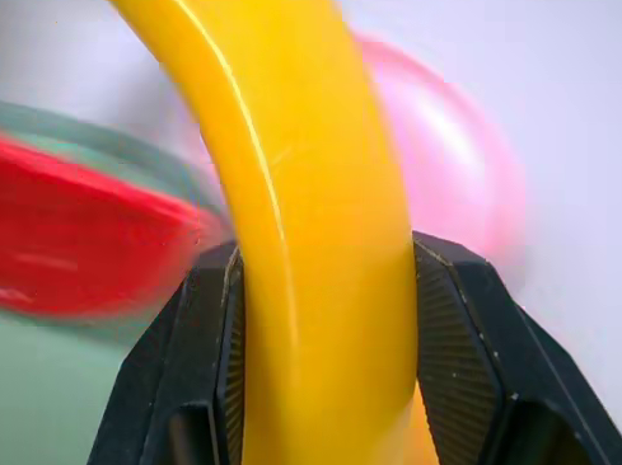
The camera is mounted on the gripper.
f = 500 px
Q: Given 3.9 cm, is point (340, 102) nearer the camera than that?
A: no
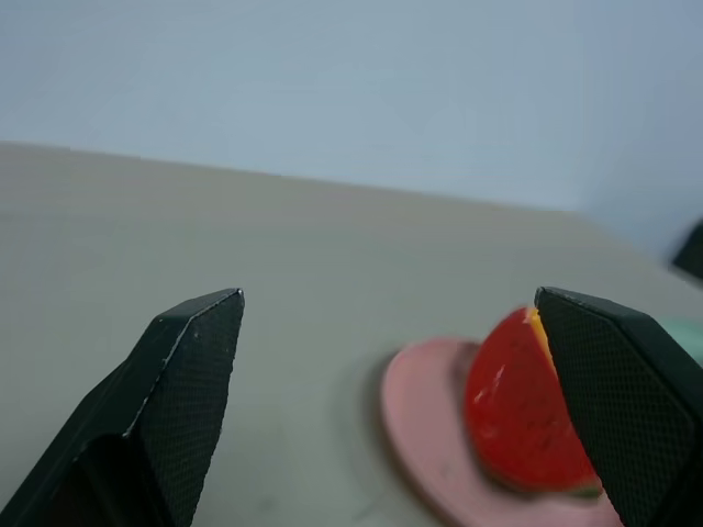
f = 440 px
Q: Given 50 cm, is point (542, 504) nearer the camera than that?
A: yes
